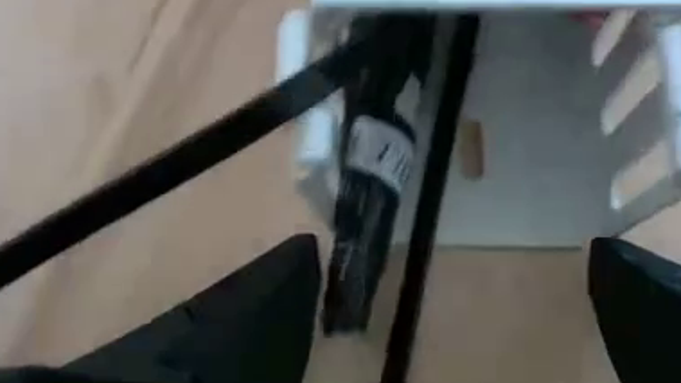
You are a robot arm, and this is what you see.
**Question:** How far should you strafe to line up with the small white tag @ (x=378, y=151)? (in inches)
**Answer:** left: 0.4

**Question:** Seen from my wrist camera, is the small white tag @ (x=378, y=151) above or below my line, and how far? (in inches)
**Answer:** up: 1.0

